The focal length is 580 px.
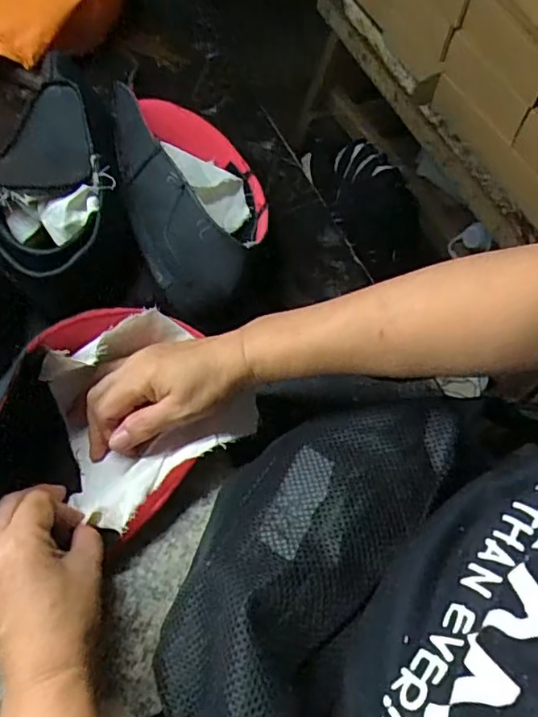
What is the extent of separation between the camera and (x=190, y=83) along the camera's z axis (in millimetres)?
698

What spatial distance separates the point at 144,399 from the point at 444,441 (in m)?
0.21

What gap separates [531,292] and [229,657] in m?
0.26

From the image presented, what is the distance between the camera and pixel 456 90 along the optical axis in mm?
977

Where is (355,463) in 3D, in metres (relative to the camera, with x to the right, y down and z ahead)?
(0.058, 0.071, 0.391)

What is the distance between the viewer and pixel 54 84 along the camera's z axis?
22.36 inches

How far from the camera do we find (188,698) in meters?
0.32

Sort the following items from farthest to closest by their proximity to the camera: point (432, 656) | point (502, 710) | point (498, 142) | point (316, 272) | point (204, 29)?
point (204, 29), point (498, 142), point (316, 272), point (432, 656), point (502, 710)

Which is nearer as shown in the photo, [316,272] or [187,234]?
[187,234]

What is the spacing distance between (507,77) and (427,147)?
0.877 feet

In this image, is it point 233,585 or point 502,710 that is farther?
point 233,585

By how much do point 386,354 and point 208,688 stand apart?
0.22m

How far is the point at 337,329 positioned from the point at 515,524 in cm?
16.0

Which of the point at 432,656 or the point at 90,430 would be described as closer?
the point at 432,656

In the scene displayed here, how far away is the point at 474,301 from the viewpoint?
0.33m

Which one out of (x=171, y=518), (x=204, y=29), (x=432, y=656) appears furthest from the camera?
(x=204, y=29)

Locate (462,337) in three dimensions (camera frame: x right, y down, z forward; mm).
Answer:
(115, -12, 344)

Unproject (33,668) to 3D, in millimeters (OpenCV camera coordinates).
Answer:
(-123, 161, 301)

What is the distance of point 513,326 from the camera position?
32.9 centimetres

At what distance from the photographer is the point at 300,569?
0.35m

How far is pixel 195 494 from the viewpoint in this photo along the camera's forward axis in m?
0.43

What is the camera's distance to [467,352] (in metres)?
0.35

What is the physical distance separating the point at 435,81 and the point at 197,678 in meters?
1.03
